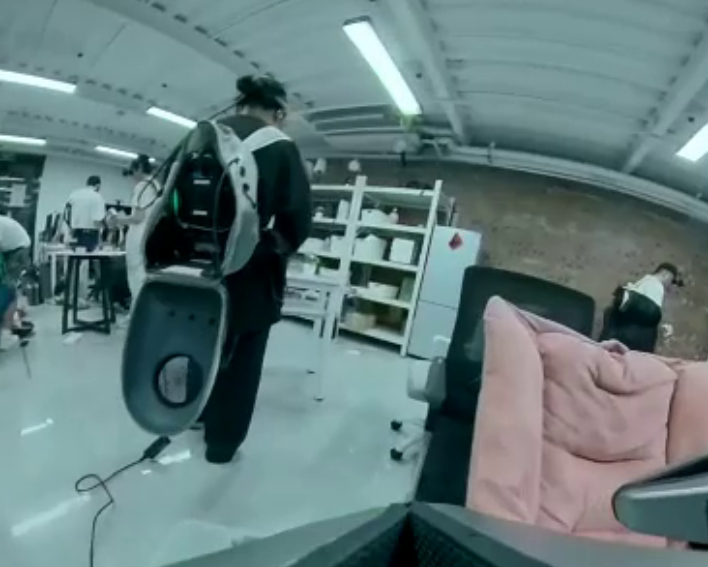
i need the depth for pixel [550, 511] 31 cm
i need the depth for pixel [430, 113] 316 cm
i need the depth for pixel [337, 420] 158 cm
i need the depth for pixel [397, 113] 315 cm
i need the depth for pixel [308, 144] 443 cm
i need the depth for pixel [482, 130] 320 cm
